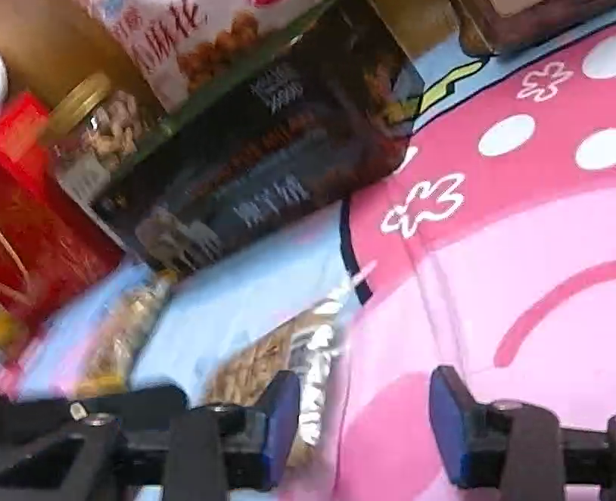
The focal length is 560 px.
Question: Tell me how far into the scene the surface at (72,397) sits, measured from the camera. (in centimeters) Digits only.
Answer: 17.4

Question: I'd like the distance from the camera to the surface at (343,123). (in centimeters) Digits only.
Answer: 27.6

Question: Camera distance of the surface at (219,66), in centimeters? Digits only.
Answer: 42.4

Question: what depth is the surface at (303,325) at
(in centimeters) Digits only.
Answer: 21.9

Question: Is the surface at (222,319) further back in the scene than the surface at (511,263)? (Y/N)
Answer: Y

